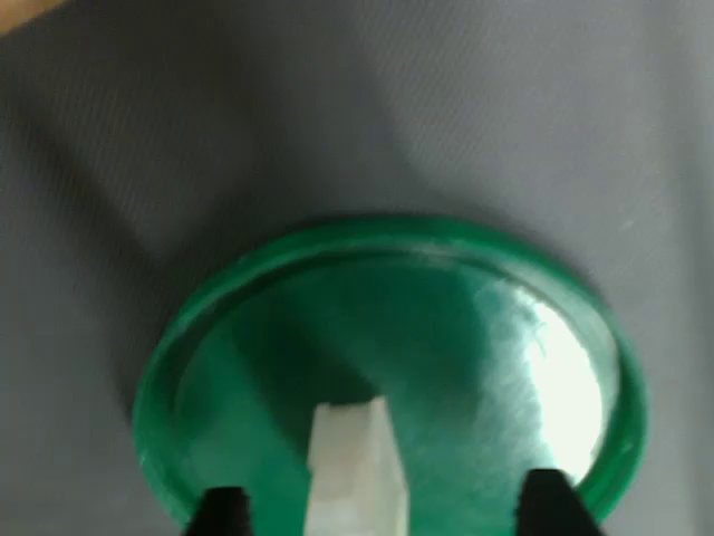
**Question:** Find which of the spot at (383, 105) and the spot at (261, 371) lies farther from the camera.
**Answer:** the spot at (261, 371)

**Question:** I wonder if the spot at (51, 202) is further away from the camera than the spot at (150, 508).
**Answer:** no

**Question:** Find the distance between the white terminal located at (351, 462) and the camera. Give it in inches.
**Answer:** 4.2 inches

